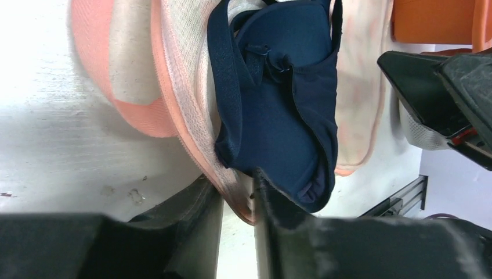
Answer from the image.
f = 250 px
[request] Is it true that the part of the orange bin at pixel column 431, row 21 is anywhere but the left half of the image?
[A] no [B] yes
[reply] [B]
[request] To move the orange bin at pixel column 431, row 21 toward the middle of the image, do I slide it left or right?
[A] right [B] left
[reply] [B]
